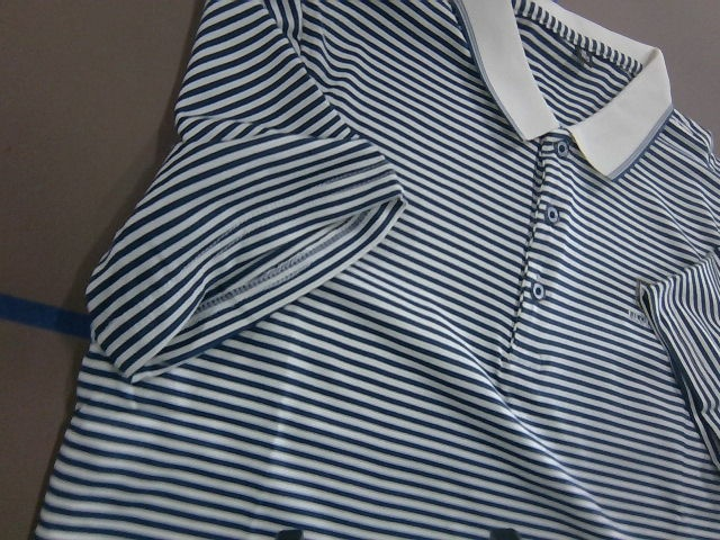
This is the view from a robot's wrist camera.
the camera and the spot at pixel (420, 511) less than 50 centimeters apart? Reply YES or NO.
YES.
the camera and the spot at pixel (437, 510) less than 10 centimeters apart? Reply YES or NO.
NO.
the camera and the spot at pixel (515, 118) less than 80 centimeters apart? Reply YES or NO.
YES.
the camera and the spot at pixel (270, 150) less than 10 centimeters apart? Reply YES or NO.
NO.
